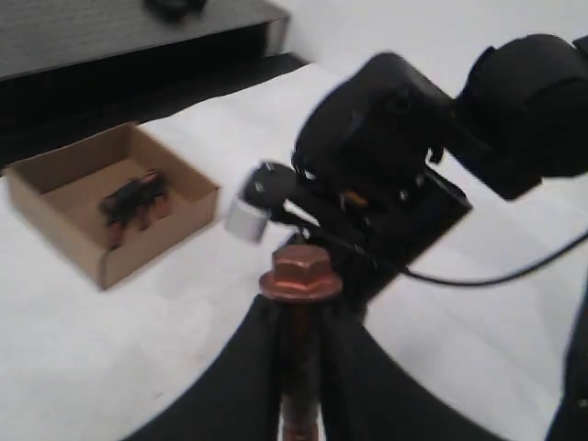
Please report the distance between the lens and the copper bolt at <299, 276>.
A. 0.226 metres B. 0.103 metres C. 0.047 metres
B
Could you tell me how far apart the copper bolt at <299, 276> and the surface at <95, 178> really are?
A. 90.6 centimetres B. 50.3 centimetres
B
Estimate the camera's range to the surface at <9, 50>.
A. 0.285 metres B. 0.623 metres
B
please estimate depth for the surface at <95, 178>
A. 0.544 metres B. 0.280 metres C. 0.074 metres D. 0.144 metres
A
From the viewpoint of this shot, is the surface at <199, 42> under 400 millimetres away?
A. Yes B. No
B
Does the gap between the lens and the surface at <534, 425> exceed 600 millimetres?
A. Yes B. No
B
